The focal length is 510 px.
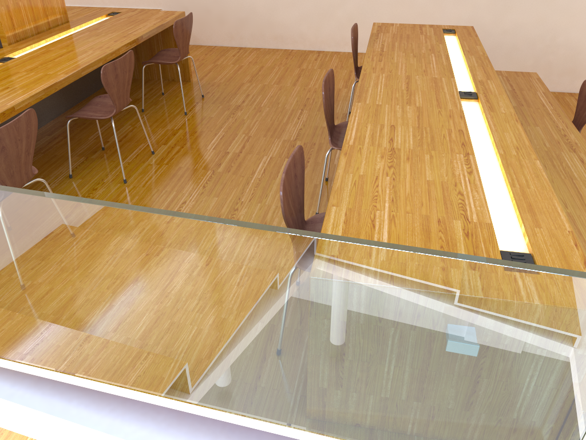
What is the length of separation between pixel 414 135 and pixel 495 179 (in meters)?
0.42

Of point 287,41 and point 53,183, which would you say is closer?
point 53,183

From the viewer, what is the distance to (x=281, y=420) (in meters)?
1.66

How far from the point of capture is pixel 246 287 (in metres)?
1.38

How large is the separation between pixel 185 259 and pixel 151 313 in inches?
10.8

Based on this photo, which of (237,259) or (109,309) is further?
(109,309)

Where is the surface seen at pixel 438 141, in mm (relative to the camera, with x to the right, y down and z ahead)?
(601, -323, 2101)

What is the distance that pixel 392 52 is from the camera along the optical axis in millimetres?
3249

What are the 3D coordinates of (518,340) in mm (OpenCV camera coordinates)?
(549, 292, 1237)

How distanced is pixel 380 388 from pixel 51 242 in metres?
1.05

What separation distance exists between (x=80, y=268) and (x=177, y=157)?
192cm

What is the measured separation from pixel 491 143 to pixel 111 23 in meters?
3.17

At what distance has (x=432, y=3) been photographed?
5.13 meters

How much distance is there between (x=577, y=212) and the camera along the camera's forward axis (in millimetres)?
2221

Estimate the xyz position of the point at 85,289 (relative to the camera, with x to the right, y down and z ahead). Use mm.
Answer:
(-641, 213, 1568)

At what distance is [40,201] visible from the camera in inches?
55.8

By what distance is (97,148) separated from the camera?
3484mm

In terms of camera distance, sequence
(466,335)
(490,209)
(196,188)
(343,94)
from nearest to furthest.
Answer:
(466,335), (490,209), (196,188), (343,94)

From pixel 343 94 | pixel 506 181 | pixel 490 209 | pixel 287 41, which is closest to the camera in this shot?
pixel 490 209

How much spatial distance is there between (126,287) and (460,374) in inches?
38.5

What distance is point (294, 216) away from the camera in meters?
1.79

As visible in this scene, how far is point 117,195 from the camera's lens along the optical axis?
294 centimetres

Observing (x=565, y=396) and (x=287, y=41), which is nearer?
(x=565, y=396)
